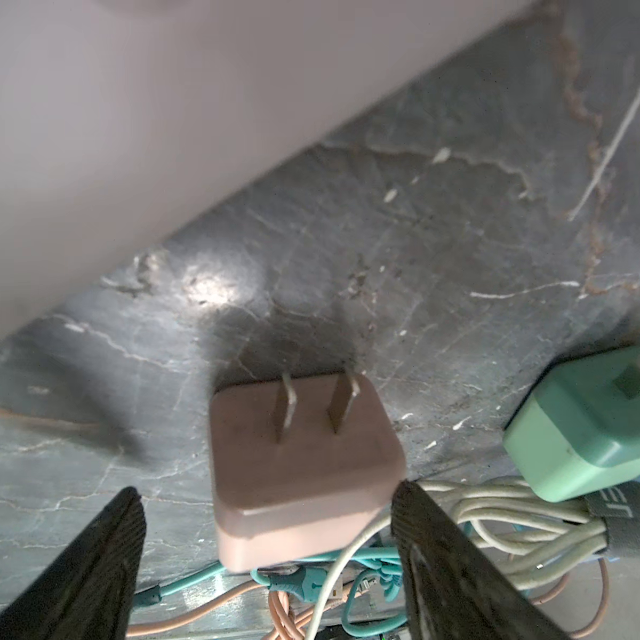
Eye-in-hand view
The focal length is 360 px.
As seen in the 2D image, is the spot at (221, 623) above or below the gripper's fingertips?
below

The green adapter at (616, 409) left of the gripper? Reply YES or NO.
NO

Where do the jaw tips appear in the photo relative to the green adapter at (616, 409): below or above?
below

